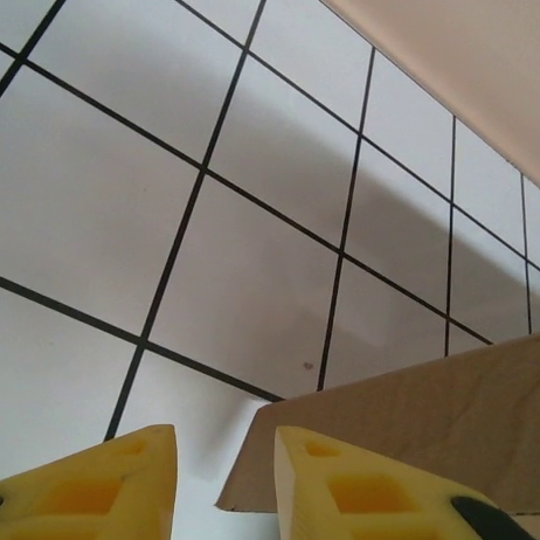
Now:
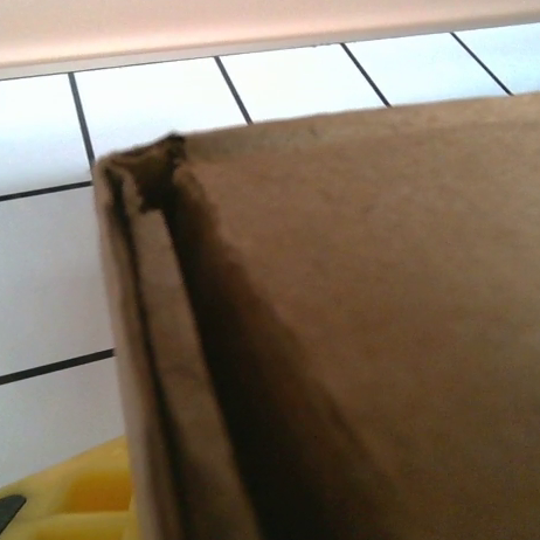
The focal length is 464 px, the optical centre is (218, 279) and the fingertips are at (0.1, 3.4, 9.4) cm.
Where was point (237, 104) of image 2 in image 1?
[451, 175]
